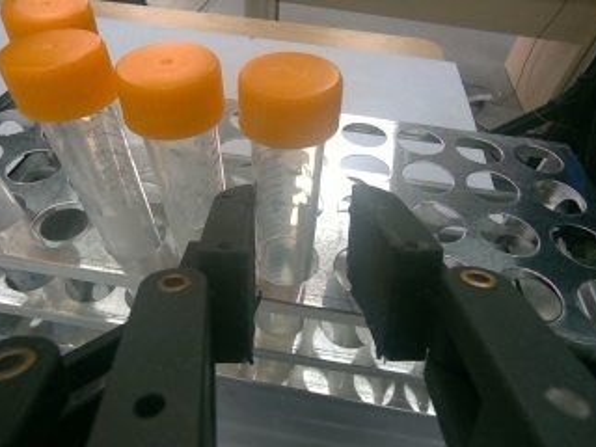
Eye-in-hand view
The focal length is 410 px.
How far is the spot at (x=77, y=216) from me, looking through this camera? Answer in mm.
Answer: 128mm.
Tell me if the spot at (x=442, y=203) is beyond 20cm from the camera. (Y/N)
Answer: N.
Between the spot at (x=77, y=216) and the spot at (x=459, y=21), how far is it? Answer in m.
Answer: 1.542m.
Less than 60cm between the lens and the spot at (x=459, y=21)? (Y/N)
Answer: N.
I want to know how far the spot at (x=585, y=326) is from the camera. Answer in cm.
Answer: 10.6cm.
